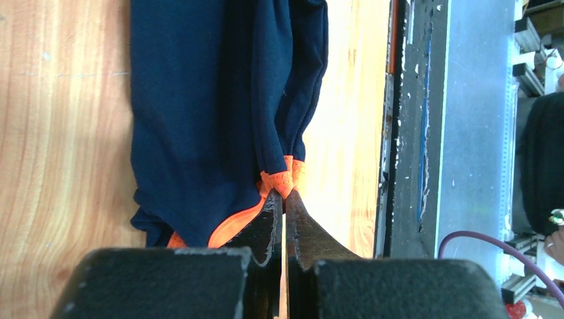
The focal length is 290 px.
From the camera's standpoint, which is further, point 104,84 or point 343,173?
point 343,173

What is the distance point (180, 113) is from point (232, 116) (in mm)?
32

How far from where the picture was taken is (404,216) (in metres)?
0.366

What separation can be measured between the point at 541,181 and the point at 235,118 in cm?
88.8

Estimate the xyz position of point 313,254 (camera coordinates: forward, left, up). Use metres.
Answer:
(0.072, -0.007, -0.023)

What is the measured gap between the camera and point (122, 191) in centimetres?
16.0

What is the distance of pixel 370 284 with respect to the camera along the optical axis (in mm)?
32

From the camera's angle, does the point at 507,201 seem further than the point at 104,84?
Yes

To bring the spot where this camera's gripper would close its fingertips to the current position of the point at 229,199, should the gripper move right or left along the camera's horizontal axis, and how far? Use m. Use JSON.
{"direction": "left", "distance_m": 0.037}

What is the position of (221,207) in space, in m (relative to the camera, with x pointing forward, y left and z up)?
(0.188, 0.043, -0.029)

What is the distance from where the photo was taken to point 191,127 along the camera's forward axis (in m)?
0.181

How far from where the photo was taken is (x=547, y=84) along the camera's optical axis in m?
0.825

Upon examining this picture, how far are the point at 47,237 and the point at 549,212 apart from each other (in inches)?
39.18

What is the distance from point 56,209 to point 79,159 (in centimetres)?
2.7

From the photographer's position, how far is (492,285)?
3.3 centimetres

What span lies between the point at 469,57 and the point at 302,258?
0.571m

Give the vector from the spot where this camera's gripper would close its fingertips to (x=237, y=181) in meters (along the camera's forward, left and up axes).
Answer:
(0.041, 0.031, 0.005)

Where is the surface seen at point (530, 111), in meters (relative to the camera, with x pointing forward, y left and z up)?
(0.786, -0.672, 0.141)

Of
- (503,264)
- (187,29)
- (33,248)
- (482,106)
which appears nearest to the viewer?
(33,248)

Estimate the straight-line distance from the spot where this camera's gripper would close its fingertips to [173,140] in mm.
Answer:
77

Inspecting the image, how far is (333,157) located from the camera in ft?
0.905

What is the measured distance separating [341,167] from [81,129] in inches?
8.34

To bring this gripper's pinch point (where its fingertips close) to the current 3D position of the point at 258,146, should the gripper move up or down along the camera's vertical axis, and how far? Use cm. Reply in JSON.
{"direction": "up", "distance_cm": 2.6}

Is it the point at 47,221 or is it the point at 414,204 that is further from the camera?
the point at 414,204

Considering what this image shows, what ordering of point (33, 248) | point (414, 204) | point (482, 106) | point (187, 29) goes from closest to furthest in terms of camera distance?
point (33, 248) → point (187, 29) → point (414, 204) → point (482, 106)

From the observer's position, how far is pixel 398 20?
0.360 m

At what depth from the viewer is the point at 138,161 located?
16.2 cm
